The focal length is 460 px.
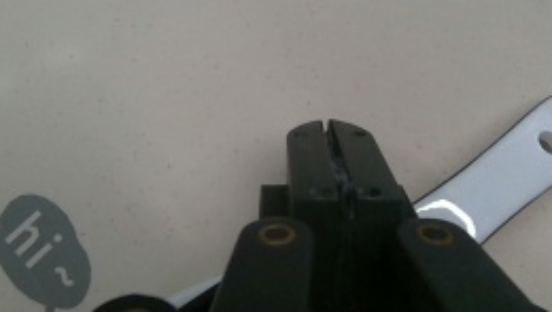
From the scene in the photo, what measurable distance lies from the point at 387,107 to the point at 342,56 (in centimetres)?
2.0

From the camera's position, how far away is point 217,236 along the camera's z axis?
0.379ft

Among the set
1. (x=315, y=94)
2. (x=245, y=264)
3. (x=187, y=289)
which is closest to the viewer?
(x=245, y=264)

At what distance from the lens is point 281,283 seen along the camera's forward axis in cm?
6.0

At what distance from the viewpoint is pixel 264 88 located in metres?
0.129

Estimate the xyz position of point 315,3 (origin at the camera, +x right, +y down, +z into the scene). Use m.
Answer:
(0.012, -0.047, 0.139)

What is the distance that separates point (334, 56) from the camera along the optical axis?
0.433 feet

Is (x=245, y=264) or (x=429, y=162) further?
(x=429, y=162)

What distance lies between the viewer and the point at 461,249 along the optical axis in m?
0.066

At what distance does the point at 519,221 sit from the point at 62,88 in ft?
0.418

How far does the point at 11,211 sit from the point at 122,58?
50mm

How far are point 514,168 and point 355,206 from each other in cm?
6.5

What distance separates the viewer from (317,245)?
0.075 metres

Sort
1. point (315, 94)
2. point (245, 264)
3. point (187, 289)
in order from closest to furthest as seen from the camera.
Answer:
point (245, 264)
point (187, 289)
point (315, 94)

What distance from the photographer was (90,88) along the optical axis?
13.1cm

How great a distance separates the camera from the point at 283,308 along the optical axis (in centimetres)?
5.6

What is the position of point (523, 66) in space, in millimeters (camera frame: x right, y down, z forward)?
(71, -25, 128)

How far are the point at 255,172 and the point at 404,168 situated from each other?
0.039 m

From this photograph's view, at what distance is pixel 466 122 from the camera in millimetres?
123

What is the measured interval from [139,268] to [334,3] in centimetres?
9.3

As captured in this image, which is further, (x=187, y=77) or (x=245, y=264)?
(x=187, y=77)

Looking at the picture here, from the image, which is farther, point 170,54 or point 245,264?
point 170,54

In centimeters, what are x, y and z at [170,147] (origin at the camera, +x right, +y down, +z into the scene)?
(-2.8, -0.2, 12.4)
